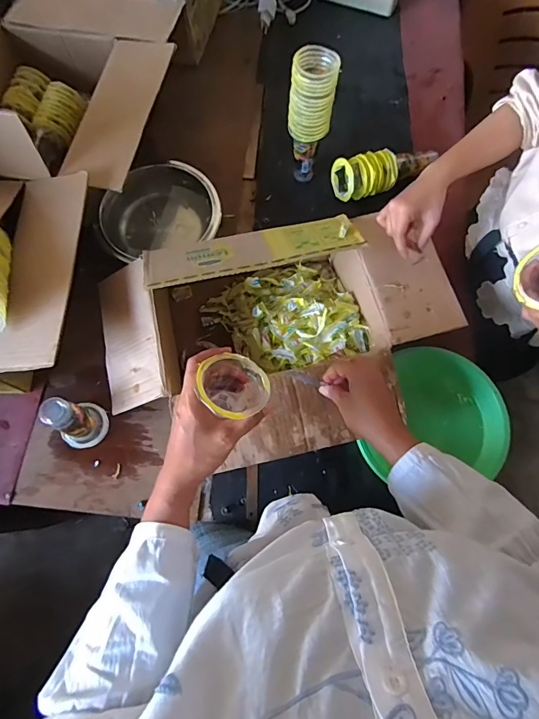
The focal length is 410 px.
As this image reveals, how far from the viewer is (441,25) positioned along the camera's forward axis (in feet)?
3.146

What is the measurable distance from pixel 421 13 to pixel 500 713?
127.1 centimetres

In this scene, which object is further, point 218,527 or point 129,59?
point 129,59

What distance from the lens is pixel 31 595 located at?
1280mm

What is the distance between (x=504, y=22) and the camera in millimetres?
1153

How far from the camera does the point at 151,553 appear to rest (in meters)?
0.365

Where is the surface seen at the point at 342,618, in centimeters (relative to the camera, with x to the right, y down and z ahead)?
(4.1, 14.6, 23.4)

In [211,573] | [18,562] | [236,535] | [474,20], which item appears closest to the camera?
[211,573]

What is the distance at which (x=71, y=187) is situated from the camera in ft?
2.198

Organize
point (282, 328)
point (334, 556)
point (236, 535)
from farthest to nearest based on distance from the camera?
point (282, 328)
point (236, 535)
point (334, 556)

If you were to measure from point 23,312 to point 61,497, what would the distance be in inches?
11.71

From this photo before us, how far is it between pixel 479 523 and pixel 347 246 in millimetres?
397

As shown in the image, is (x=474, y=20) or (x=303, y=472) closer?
(x=303, y=472)

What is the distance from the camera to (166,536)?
1.230 feet

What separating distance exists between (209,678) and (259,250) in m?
0.523

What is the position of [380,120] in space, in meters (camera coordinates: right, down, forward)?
(0.235, -0.508, 0.882)

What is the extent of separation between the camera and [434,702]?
191 millimetres

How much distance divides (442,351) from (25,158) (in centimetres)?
74.1

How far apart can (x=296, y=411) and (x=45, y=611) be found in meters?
1.219

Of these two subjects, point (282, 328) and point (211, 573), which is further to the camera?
point (282, 328)

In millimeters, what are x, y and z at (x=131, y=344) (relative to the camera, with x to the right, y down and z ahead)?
(-219, -23, 657)

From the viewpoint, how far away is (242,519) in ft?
2.194

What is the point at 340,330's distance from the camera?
680 mm
